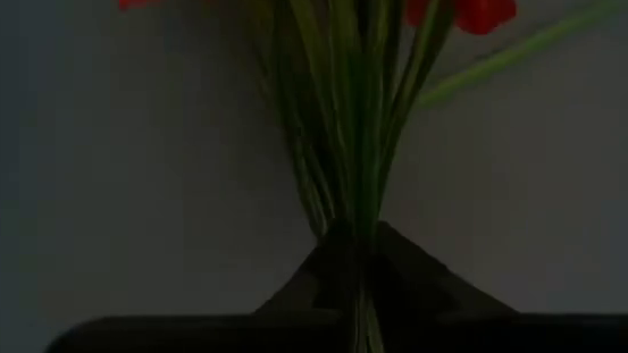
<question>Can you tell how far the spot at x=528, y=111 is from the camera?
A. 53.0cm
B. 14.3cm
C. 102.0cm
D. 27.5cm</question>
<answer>B</answer>
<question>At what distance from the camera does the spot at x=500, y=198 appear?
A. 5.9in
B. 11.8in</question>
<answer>A</answer>
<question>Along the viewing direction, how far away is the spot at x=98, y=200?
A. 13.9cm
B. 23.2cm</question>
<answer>A</answer>
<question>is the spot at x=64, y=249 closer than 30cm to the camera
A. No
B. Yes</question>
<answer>B</answer>
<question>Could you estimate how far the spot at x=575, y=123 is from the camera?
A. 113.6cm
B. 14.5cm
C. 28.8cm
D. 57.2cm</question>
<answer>B</answer>
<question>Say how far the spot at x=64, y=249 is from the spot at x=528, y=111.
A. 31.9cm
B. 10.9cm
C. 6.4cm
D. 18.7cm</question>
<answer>D</answer>
